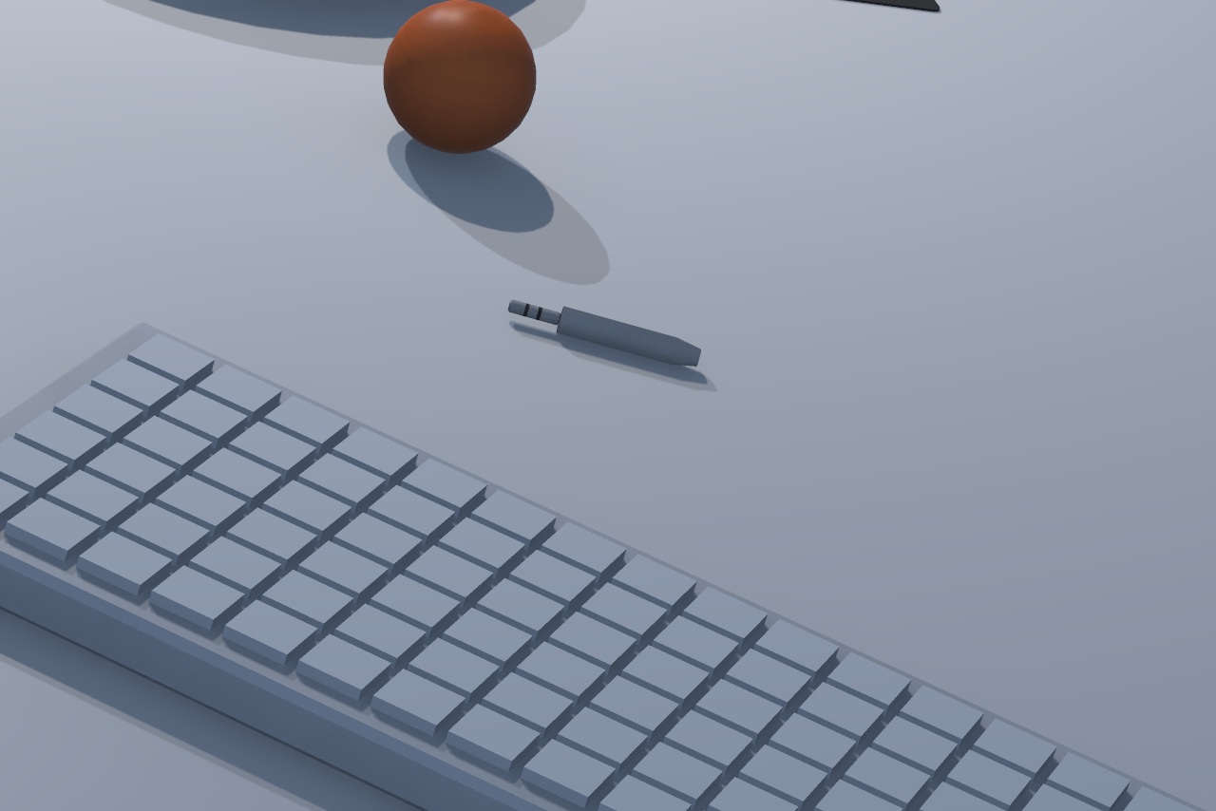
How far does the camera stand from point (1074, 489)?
4.542ft

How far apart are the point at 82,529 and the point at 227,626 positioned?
45 millimetres

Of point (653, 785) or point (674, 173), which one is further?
point (674, 173)

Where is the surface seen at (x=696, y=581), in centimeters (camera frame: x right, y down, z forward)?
(2.1, 4.2, 124.6)

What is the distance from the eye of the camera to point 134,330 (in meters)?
1.287

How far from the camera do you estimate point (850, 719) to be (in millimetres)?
1208

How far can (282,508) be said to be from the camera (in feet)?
4.010

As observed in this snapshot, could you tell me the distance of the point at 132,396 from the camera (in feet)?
4.102

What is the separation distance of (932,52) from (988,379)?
22.2 cm

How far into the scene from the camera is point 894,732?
3.965 feet

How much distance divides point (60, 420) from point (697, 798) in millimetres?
185

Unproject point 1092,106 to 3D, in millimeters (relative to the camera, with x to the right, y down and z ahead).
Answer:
(150, -93, 1623)

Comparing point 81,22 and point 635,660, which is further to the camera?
point 81,22

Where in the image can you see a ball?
[459, 76]

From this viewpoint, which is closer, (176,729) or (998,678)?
(176,729)

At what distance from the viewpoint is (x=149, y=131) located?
142.2 centimetres

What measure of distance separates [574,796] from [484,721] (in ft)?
0.097

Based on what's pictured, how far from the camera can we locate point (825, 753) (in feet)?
3.909
